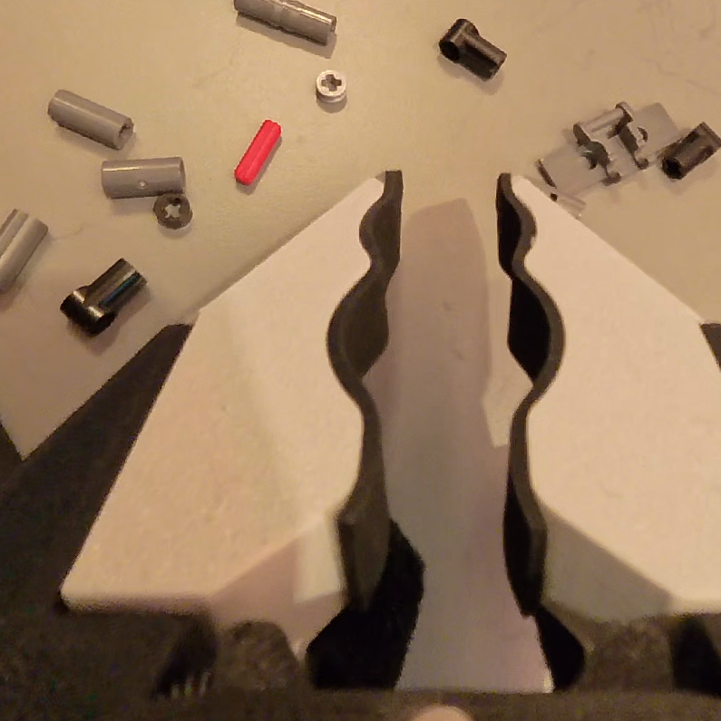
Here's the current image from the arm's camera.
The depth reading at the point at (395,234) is 12 cm.
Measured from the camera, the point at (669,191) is 17 cm away.
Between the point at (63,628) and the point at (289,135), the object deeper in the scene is the point at (289,135).
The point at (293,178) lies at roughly 17 cm from the camera.
